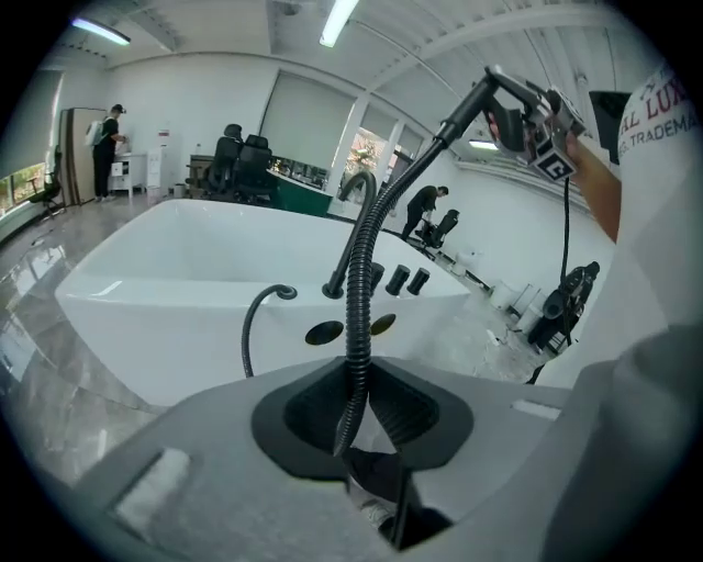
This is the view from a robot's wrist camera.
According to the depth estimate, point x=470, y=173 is 3.37 m from the camera.
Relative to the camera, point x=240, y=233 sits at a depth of 0.78 m.
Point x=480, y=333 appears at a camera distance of 1.59 m.
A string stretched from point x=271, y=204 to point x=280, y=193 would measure 0.30 m.
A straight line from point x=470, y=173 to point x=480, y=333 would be 4.12 m long.
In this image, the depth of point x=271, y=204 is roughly 2.54 m.
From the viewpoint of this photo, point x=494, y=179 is 2.84 m away.
